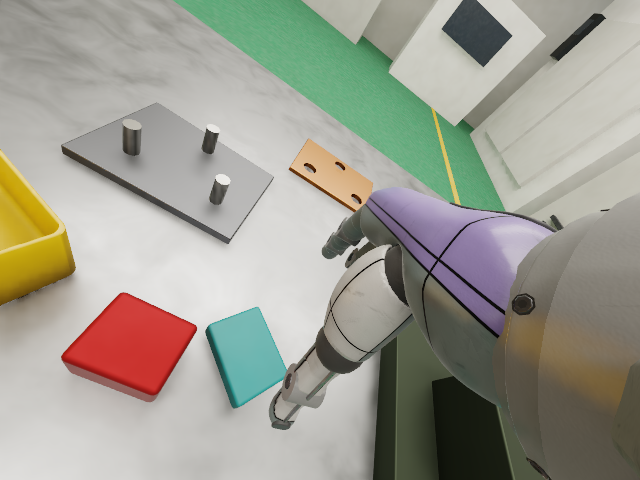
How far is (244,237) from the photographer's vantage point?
0.314 meters

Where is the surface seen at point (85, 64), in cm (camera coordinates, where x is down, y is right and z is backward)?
(-22.6, -30.2, -33.8)

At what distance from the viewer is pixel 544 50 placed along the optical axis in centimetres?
616.3

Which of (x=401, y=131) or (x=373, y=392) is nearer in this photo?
(x=373, y=392)

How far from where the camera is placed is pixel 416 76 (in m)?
5.693

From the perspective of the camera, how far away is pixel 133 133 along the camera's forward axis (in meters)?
0.264

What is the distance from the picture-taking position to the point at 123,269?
22.9 centimetres

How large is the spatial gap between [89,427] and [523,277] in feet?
0.820

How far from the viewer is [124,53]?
1.272 ft

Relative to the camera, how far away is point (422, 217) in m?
0.086

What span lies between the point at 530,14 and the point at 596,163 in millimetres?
4777

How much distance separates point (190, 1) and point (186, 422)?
12.124 ft

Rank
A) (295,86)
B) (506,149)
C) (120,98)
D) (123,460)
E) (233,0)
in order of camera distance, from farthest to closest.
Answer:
(506,149)
(233,0)
(295,86)
(120,98)
(123,460)

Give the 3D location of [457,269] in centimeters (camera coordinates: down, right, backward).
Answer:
(0.7, 3.3, -6.3)

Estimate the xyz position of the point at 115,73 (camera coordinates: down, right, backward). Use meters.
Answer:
(-0.226, -0.278, -0.356)

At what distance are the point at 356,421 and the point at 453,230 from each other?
0.262 meters

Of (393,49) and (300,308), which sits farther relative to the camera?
(393,49)

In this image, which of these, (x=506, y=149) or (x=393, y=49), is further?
(x=393, y=49)

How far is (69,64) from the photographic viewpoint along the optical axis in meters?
0.324

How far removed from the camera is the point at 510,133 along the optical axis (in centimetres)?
510.4

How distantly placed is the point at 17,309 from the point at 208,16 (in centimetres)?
348.5

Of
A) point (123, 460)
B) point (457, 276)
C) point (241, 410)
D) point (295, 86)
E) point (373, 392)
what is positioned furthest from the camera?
point (295, 86)

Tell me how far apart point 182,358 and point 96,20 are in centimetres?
51.8
